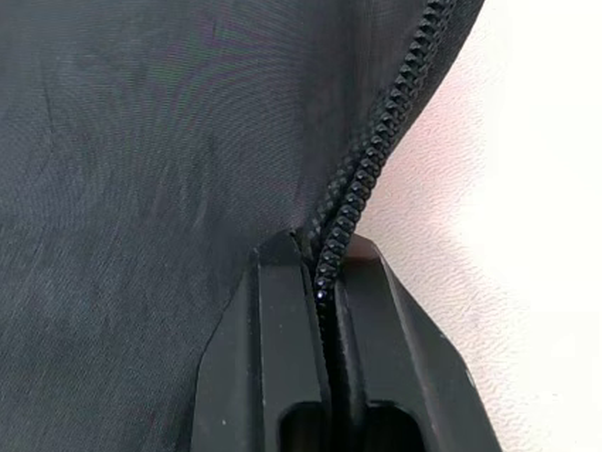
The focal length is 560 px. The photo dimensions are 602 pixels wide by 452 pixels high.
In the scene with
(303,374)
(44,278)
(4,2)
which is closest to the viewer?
(303,374)

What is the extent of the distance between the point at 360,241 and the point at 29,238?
0.237 ft

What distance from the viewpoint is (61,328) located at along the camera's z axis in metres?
0.10

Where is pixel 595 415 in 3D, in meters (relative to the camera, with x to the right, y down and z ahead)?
(0.055, 0.036, 0.112)

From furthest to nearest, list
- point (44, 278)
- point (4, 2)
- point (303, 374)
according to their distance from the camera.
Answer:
point (4, 2) → point (44, 278) → point (303, 374)

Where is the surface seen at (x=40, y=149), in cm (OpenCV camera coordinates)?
(-5.9, -1.7, 12.2)

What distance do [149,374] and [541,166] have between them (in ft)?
0.32

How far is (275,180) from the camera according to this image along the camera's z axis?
0.350 ft

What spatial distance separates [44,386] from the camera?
100 millimetres

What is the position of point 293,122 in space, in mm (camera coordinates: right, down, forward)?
(-2, -21, 111)

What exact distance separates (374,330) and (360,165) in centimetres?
2.4

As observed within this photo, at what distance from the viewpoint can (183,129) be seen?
116 millimetres

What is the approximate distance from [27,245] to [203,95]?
49 mm

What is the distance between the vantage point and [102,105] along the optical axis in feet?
0.40

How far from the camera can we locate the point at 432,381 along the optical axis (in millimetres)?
65

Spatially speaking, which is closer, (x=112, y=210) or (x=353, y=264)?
(x=353, y=264)

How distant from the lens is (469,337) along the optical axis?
0.386 ft

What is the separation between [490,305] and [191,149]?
2.75 inches

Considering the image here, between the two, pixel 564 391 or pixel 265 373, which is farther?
pixel 564 391

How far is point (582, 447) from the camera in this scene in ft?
0.36

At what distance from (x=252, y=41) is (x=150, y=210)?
43mm

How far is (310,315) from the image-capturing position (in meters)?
0.07
